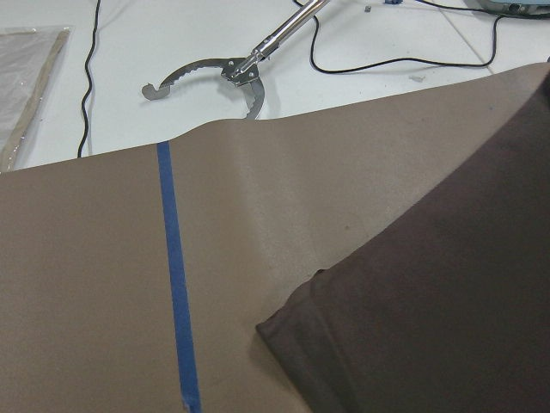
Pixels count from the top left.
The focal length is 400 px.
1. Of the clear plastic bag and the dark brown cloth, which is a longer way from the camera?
clear plastic bag
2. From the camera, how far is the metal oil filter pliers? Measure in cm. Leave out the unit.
50.1
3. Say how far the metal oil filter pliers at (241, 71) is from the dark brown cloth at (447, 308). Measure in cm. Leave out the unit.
37.5
